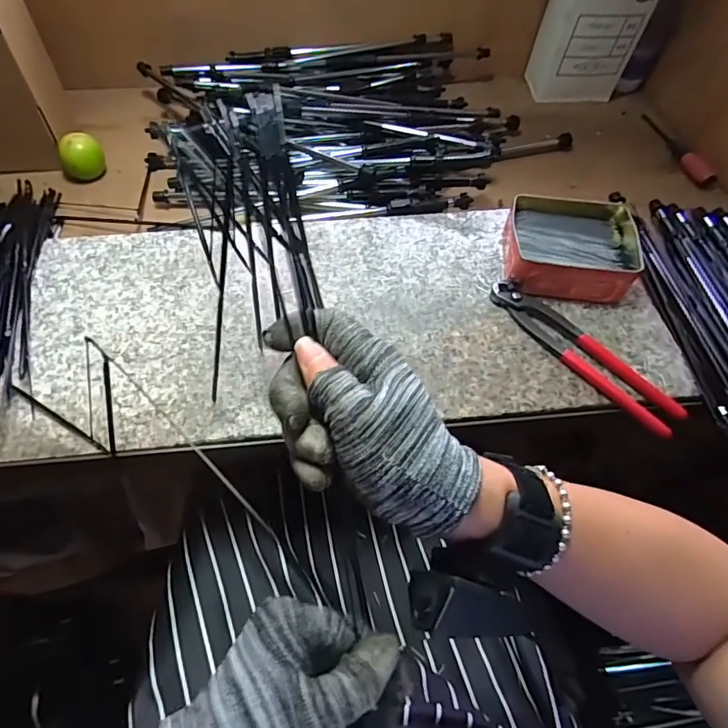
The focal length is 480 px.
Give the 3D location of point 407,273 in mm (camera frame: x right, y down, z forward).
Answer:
(46, -97, 512)

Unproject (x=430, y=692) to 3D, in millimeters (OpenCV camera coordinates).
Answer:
(53, 262, 404)

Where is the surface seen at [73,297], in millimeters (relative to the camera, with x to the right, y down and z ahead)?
(-297, -69, 481)

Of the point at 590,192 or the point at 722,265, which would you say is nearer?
the point at 722,265

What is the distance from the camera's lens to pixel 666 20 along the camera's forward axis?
668 mm

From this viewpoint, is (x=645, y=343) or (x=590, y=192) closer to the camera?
(x=645, y=343)

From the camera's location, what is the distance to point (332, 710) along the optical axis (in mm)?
229

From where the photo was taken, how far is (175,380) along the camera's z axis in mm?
437

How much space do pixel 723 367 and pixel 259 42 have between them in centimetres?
76.3

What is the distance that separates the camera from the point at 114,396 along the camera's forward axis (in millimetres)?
424

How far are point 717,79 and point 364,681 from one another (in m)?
0.786

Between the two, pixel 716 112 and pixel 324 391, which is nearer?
pixel 324 391

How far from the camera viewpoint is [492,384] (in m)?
0.446

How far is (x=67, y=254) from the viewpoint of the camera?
51.0cm

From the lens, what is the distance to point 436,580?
250 millimetres

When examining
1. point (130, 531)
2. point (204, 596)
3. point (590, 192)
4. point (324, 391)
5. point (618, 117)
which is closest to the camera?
point (324, 391)

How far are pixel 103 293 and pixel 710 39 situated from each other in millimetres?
802

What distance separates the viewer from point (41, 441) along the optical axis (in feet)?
1.324

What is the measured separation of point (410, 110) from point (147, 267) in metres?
0.394

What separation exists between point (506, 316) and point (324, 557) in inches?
12.48

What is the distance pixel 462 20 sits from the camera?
696 millimetres

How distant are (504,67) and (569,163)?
0.223 metres

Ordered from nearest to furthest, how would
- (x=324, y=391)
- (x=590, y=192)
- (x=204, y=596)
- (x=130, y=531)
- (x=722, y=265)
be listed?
(x=324, y=391) < (x=204, y=596) < (x=722, y=265) < (x=590, y=192) < (x=130, y=531)
